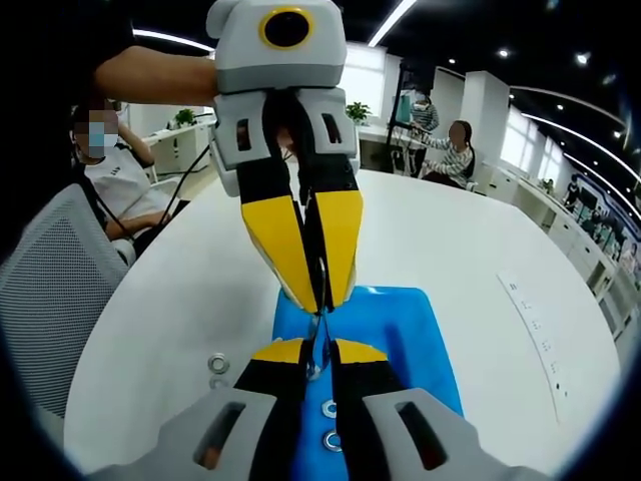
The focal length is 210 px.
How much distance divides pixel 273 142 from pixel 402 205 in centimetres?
39.6

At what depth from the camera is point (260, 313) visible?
196 millimetres

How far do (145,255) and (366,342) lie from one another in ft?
1.038

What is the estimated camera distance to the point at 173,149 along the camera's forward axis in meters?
2.586

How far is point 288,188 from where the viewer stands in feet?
0.280

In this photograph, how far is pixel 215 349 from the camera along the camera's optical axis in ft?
0.513

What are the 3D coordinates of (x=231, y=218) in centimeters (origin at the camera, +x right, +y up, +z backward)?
(-15.1, 4.4, -33.0)

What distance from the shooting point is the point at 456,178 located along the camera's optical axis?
1.647m

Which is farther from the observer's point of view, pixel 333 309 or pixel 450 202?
pixel 450 202

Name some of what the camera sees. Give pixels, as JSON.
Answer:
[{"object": "tweezers", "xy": [326, 327]}]

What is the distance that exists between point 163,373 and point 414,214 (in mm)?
472

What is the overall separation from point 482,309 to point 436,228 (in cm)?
19.7

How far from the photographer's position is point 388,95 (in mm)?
3152

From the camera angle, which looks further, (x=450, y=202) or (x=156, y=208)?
(x=156, y=208)

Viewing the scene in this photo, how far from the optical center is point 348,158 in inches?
3.85

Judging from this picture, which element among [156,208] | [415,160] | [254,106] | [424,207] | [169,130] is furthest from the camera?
[169,130]

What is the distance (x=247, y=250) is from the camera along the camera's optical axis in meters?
0.271

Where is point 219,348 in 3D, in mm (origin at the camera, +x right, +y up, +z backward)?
(-91, -92, -158)
